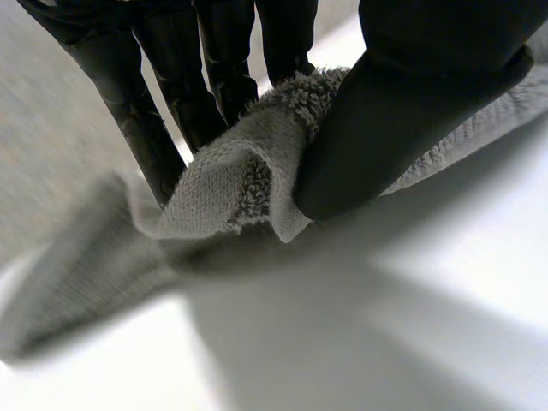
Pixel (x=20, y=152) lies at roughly 0.55 meters from the camera.
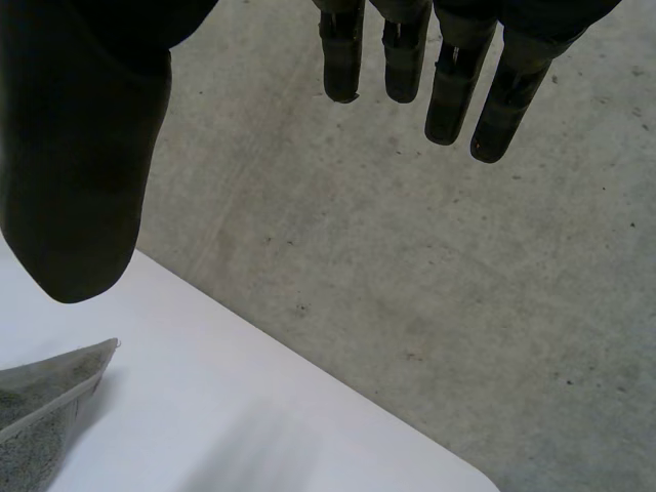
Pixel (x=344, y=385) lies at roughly 0.70 meters from the camera.
